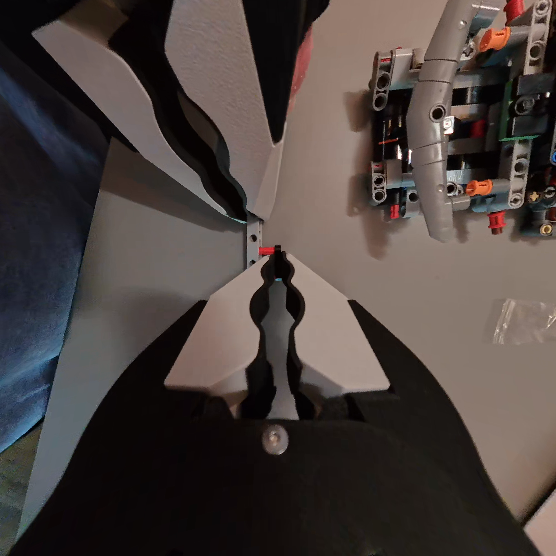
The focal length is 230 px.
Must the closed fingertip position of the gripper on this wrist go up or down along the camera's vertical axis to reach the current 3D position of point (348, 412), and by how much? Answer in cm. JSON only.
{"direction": "down", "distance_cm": 4.8}

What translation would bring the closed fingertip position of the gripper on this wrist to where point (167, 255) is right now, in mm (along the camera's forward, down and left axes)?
(7, -1, 76)

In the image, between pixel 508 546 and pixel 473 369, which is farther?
pixel 473 369

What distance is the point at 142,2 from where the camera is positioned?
72mm

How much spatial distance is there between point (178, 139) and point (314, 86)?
0.303 ft

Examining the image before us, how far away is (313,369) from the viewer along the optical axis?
0.068m

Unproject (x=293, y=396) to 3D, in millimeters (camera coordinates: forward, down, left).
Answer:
(177, 90, -12)

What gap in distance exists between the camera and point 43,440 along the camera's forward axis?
19.4cm

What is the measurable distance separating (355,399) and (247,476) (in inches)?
1.24

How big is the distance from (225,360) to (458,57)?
0.154 m

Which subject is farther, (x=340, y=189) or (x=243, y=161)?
(x=340, y=189)

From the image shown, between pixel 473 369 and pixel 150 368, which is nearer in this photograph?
pixel 150 368

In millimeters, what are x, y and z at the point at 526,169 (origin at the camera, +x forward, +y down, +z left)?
(115, -53, -122)

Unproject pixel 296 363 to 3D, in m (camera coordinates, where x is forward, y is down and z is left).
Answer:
(0.070, 0.026, -0.006)

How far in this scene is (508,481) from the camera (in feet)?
0.602

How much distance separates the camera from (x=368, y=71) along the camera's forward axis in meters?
0.132

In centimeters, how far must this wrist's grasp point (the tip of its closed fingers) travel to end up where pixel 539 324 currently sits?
18.2

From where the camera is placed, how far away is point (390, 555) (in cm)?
3.6

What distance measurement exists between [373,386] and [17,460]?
252.8 cm

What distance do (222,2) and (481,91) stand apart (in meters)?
0.144

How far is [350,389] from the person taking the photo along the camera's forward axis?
0.207 feet

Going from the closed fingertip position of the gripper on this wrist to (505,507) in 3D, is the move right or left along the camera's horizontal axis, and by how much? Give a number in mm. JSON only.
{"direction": "right", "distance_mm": 42}

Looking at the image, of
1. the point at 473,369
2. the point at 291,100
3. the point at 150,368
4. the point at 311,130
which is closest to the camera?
the point at 150,368

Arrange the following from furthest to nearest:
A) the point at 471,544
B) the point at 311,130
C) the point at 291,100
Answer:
the point at 311,130 > the point at 291,100 > the point at 471,544

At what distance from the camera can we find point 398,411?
0.191 ft

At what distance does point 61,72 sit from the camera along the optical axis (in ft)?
0.241

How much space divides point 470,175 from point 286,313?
0.135 meters
